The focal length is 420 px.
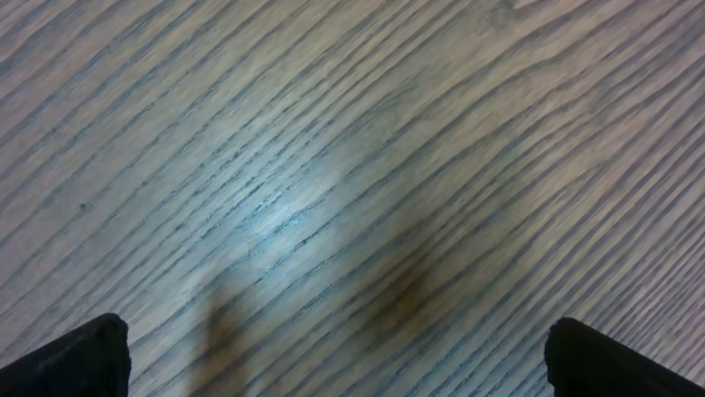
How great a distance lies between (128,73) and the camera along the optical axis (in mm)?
157

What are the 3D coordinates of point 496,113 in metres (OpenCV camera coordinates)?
(0.054, -0.032, 0.157)

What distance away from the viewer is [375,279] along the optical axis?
0.150 metres

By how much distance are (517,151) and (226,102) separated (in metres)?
0.110

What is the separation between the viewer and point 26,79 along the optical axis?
156mm

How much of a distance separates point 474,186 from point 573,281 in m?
0.048

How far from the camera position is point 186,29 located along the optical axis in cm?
15.9

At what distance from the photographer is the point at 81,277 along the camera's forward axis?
14.8 cm

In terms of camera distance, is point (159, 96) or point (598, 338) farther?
point (159, 96)

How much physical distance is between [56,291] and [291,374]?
0.089 metres

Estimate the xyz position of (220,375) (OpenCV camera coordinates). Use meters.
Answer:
(-0.046, 0.061, 0.146)

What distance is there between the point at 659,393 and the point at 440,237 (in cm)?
9.1

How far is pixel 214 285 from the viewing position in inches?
5.86

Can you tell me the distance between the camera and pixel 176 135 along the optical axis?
0.155m

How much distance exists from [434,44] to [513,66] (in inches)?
1.23

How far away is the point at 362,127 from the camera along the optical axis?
156mm

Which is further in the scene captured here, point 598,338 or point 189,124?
point 189,124

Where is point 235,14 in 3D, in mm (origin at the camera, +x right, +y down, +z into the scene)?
(-46, -72, 160)

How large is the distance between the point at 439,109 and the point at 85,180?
13.4 cm

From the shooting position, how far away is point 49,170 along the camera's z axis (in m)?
0.152
